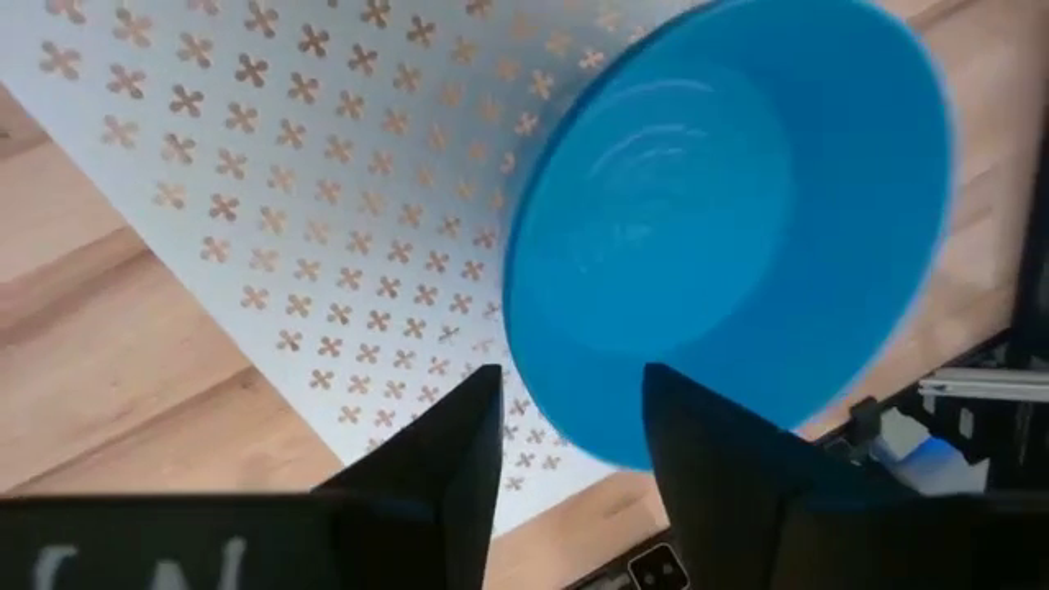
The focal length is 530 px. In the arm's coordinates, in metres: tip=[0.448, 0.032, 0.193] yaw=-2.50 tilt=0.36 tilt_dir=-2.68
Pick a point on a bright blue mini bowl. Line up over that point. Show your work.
Bright blue mini bowl: pixel (730, 220)
Where the gripper would land: (486, 281)
Gap right in the image ≈ 0.078 m
Gap up in the image ≈ 0.016 m
Image right, in the arm's axes = (cos(yaw), sin(yaw)) = (cos(-2.50), sin(-2.50)) = (-0.801, -0.598)
Image up, in the arm's axes = (-sin(yaw), cos(yaw)) = (0.598, -0.801)
Move = gap right · image right + gap up · image up = 0.078 · (-0.801, -0.598) + 0.016 · (0.598, -0.801) = (-0.053, -0.059) m
Goal = tip + move = (0.448, 0.032) + (-0.053, -0.059) = (0.395, -0.027) m
Distance to move = √((-0.053)² + (-0.059)²) = 0.079 m
Lined up before moving (within 0.02 m)? 0.079 ≥ 0.02, so no
